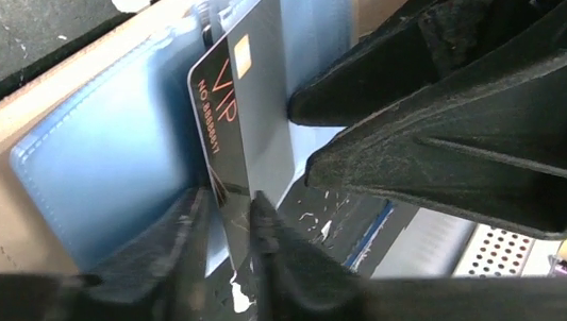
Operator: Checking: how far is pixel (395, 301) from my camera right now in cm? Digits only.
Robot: 3.7
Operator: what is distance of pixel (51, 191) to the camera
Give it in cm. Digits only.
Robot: 9.3
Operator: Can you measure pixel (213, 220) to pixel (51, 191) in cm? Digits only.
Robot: 6.6
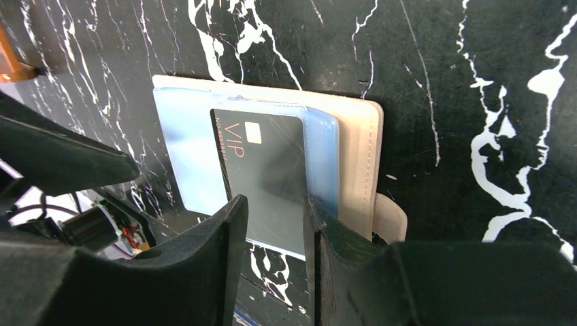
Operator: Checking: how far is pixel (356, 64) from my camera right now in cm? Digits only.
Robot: 11.0
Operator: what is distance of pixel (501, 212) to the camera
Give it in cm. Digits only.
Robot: 10.0
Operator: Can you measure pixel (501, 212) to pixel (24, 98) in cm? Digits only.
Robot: 69.8
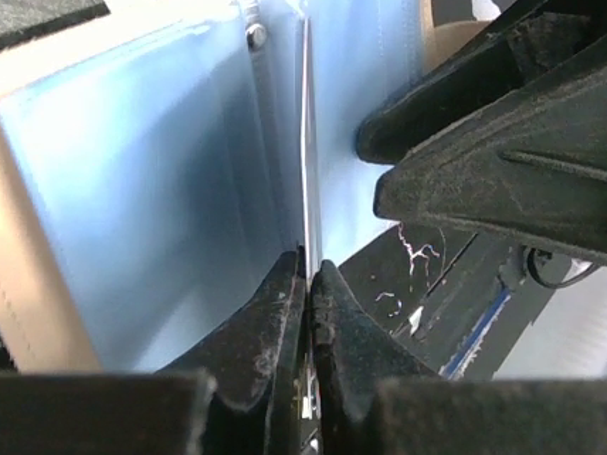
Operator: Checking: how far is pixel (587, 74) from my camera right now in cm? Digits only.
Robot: 13.8
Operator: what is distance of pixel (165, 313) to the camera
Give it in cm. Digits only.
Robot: 15.6
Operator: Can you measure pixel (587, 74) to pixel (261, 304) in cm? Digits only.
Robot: 9.2
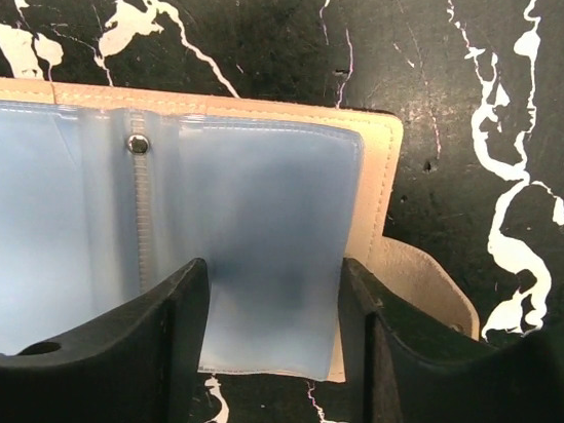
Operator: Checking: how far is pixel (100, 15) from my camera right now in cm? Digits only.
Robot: 12.3
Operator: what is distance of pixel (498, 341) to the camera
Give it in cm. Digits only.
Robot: 16.9
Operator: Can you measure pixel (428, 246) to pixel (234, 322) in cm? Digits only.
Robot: 7.3
